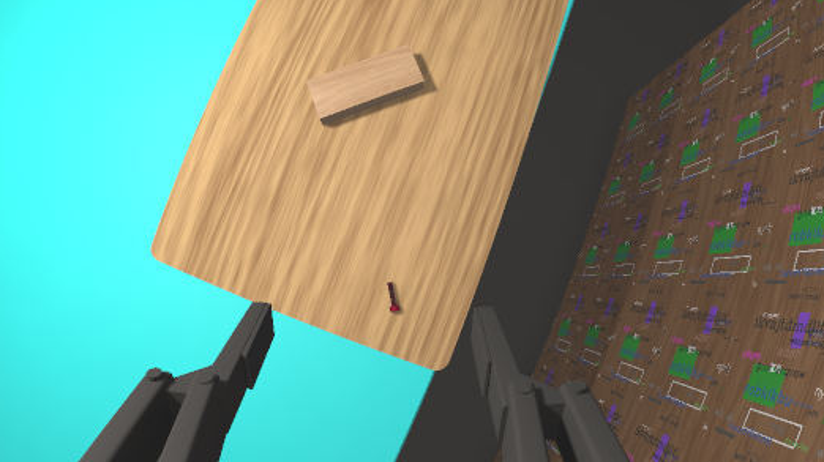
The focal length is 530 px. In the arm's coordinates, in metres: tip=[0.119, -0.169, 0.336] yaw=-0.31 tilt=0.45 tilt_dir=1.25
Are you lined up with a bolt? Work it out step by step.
Bolt: pixel (393, 298)
Going straight down, the gripper lands at: (387, 293)
Error right in the picture: about 0.006 m
Error up in the picture: about -0.005 m
Picture right, in the arm's axes = (cos(yaw), sin(yaw)) = (cos(-0.31), sin(-0.31)) = (0.952, -0.305)
Picture up, in the arm's axes = (-sin(yaw), cos(yaw)) = (0.305, 0.952)
Move = error right * picture right + error up * picture up = 0.006 * (0.952, -0.305) + (-0.005) * (0.305, 0.952) = (0.004, -0.007) m
Goal = tip + move = (0.119, -0.169) + (0.004, -0.007) = (0.123, -0.176) m
Distance to move = sqrt(0.004^2 + (-0.007)^2) = 0.008 m
Lined up (within 0.02 m)? 0.008 < 0.02, so yes
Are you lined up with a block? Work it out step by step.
Block: pixel (365, 84)
Going straight down, the gripper lands at: (387, 293)
Error right in the picture: about -0.025 m
Error up in the picture: about 0.188 m
Picture right, in the arm's axes = (cos(yaw), sin(yaw)) = (cos(-0.31), sin(-0.31)) = (0.952, -0.305)
Picture up, in the arm's axes = (-sin(yaw), cos(yaw)) = (0.305, 0.952)
Move = error right * picture right + error up * picture up = -0.025 * (0.952, -0.305) + 0.188 * (0.305, 0.952) = (0.034, 0.187) m
Goal = tip + move = (0.119, -0.169) + (0.034, 0.187) = (0.153, 0.018) m
Distance to move = sqrt(0.034^2 + 0.187^2) = 0.190 m
Lined up (within 0.02 m)? 0.190 >= 0.02, so no
